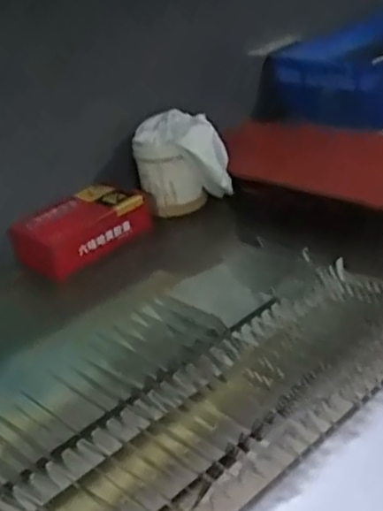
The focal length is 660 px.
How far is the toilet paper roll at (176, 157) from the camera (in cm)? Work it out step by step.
Edges: (163, 111), (195, 210)
Real span ~ 14.7 cm
Span in the image = sqrt((195 - 163)**2 + (210 - 111)**2) = 104 px
Distance = focal length * real span / span in the image = 660 * 14.7 / 104 = 93.3 cm
